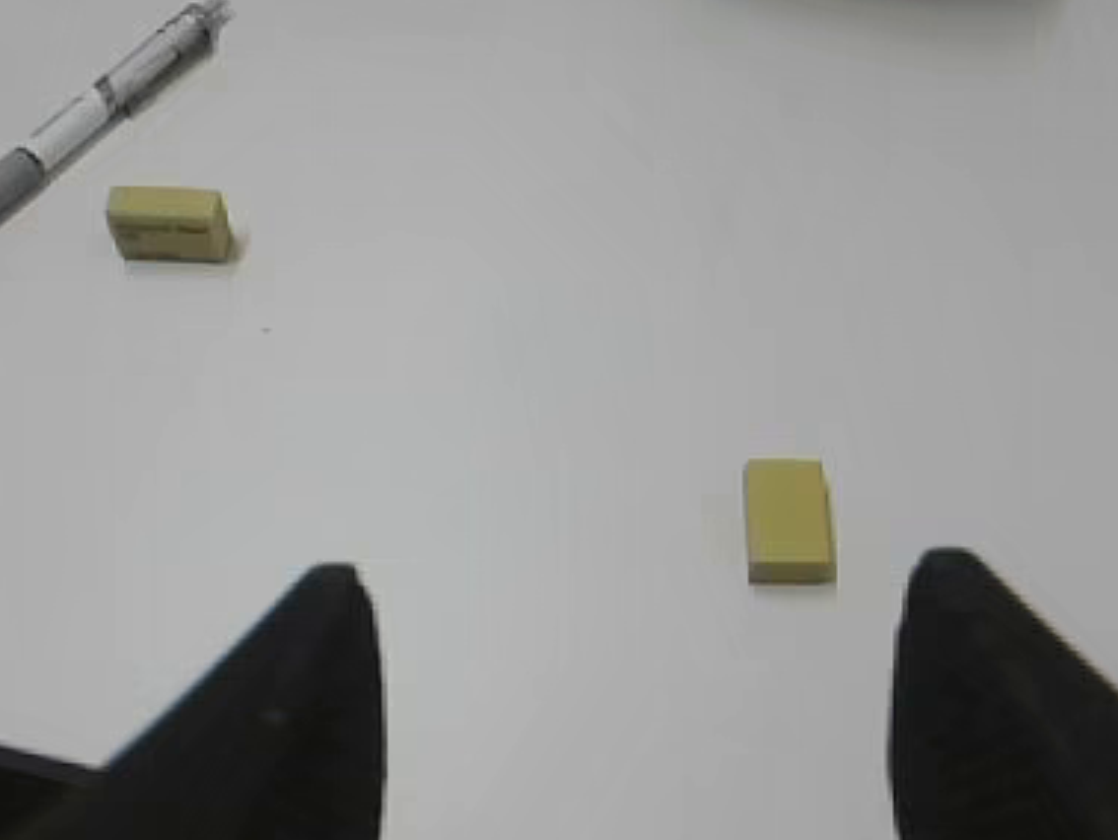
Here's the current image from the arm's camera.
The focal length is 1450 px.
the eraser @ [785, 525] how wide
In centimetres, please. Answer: 2.2 centimetres.
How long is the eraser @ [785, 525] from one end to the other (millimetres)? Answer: 34 millimetres.
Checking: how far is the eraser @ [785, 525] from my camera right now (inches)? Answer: 14.9 inches.
